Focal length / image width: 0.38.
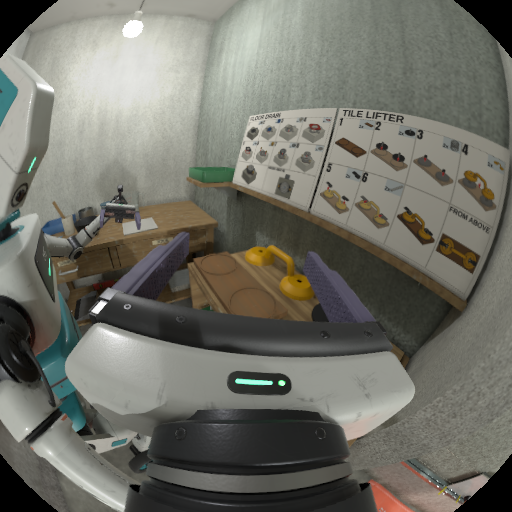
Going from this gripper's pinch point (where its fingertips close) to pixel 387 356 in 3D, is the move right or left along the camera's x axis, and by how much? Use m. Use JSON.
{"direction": "right", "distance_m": 0.064}

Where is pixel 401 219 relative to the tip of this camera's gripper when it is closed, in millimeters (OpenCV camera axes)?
(293, -67, 94)

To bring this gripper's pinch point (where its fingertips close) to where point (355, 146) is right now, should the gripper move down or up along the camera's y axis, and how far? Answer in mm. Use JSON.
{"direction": "up", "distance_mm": 248}

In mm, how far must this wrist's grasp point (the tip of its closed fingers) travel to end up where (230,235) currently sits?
934

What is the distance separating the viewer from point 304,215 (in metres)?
0.50

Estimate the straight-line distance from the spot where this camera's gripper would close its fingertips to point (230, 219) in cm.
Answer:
91.1

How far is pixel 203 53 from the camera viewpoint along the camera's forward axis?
90.4cm

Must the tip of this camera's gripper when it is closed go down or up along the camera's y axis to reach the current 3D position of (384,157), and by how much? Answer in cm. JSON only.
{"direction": "up", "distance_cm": 20.3}

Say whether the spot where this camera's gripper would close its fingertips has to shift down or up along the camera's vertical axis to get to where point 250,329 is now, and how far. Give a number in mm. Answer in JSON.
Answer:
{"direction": "down", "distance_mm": 32}

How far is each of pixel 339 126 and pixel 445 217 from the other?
1.066 feet

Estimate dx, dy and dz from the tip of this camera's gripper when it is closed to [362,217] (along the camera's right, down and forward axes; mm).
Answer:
(238, -79, 164)

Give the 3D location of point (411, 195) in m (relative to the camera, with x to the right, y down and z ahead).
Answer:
(0.300, -0.117, 0.279)

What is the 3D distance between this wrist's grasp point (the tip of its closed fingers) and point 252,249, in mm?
538

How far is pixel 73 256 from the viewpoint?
556mm

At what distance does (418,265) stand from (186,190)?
159.9 cm

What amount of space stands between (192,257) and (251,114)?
1.41 meters

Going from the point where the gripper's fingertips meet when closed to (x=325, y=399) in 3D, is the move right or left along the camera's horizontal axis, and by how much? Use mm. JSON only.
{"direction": "right", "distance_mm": 29}

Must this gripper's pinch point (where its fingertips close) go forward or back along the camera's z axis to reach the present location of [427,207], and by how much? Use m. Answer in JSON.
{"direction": "forward", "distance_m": 0.048}

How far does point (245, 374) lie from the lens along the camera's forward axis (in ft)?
0.17

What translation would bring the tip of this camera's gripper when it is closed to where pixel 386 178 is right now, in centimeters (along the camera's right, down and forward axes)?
(27.7, -15.5, 10.8)
